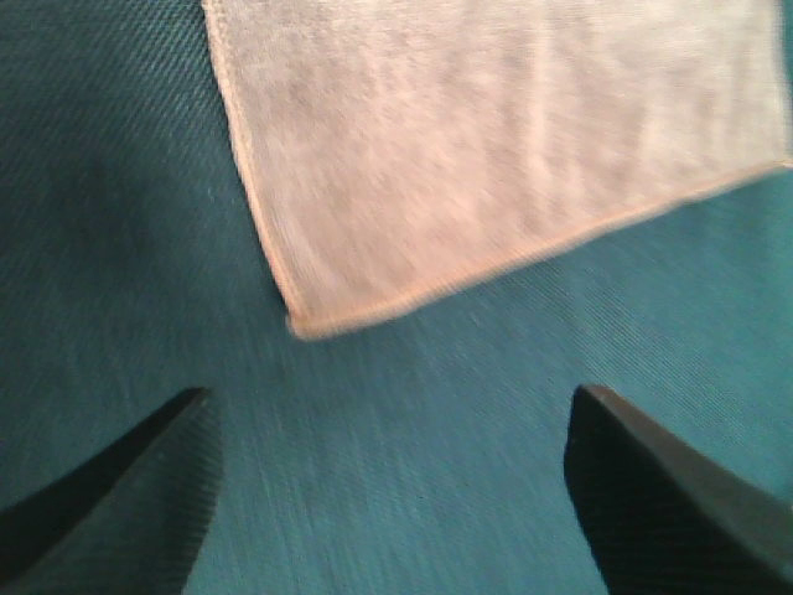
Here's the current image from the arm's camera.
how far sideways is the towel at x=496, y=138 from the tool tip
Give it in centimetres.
4.2 cm right
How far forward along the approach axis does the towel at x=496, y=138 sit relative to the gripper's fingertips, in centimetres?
14.0 cm
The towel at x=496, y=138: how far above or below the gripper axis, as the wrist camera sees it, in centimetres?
3.6 cm up
